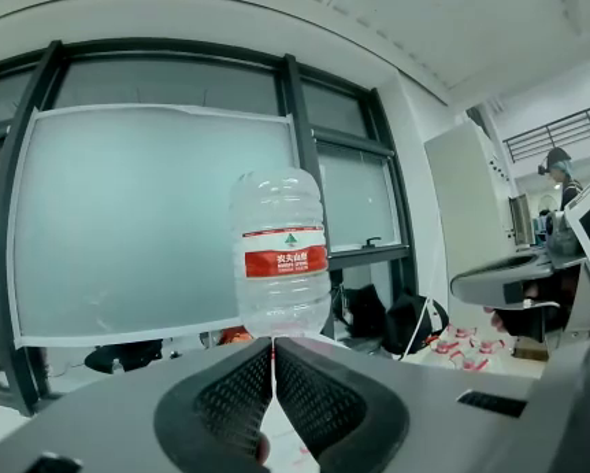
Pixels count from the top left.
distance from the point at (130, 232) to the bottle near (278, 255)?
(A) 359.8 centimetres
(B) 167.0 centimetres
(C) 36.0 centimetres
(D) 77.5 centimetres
D

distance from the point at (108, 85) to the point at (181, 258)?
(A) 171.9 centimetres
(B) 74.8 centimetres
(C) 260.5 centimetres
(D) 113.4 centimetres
D

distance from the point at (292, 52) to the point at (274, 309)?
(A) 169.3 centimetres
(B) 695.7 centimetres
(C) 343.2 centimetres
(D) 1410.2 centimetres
A

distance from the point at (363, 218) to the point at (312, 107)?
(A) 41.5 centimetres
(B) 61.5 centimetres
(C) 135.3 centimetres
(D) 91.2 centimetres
D

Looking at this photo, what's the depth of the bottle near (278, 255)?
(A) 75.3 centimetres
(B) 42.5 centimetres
B

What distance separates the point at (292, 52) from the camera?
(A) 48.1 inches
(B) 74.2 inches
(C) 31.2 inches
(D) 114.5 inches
A

